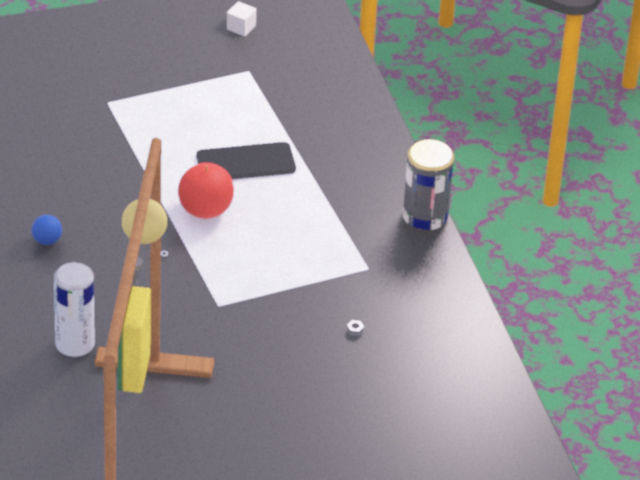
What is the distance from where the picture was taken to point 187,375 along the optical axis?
394.7cm

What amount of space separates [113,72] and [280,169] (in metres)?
0.341

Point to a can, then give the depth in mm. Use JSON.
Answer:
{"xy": [428, 185], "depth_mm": 4122}

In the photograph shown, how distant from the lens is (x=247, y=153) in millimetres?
4280

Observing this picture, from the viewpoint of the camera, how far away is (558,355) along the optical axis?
4.914 metres

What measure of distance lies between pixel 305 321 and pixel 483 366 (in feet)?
0.844

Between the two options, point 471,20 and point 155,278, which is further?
point 471,20

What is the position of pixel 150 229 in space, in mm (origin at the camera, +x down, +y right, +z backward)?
(-13, -211, -3615)

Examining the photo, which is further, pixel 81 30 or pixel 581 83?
pixel 581 83

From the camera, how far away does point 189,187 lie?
13.571ft

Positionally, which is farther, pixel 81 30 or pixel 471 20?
pixel 471 20

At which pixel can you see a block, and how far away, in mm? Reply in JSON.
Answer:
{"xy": [241, 19], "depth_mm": 4483}

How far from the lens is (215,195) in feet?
13.560

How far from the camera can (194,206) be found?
414.0 centimetres

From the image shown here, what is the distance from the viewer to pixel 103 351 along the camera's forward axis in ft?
12.982

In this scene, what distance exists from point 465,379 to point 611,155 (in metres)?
1.426

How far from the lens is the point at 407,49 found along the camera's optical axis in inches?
216.98

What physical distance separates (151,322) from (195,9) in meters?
0.803

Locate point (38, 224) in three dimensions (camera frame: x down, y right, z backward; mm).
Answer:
(-22, -398, -4102)
